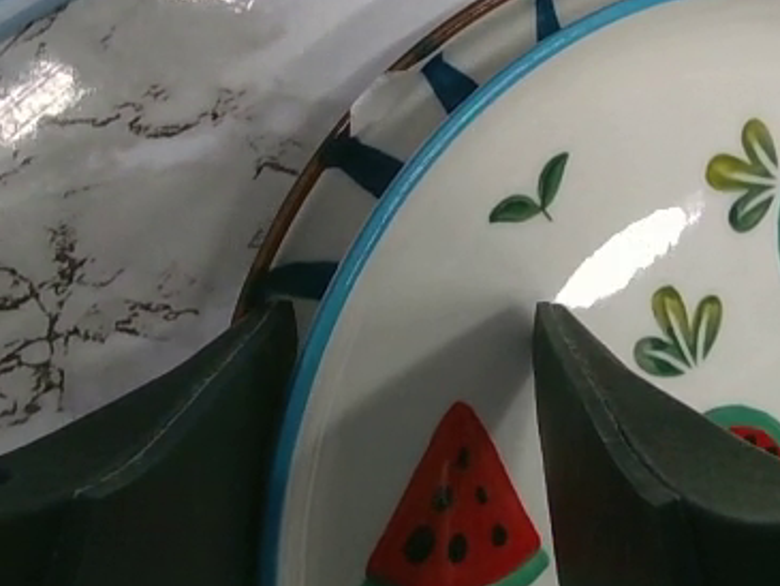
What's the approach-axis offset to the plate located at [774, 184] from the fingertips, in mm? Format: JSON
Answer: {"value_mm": 29}
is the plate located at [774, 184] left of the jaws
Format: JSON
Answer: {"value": false}
